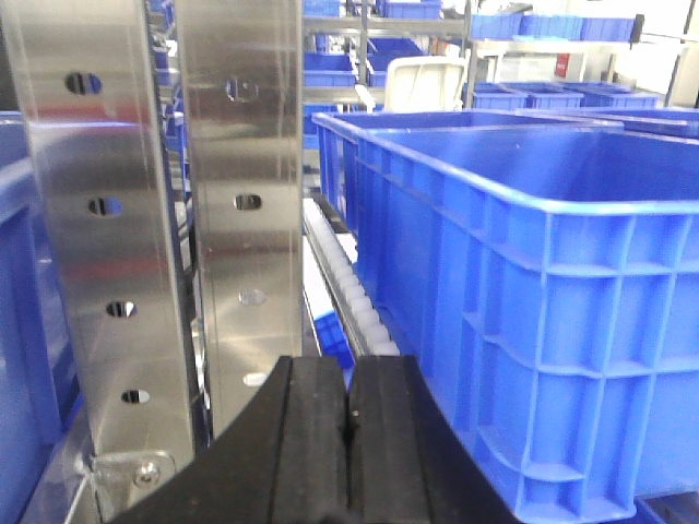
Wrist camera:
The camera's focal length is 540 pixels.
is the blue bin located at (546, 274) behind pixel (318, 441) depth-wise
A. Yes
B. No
A
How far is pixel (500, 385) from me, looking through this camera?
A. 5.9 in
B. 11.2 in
B
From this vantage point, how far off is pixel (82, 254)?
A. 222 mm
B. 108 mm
A
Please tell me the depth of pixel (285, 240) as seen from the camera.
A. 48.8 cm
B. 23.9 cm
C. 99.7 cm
B
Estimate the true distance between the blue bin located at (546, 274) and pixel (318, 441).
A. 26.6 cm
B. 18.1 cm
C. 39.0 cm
B
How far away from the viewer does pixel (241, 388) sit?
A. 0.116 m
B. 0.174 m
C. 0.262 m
C
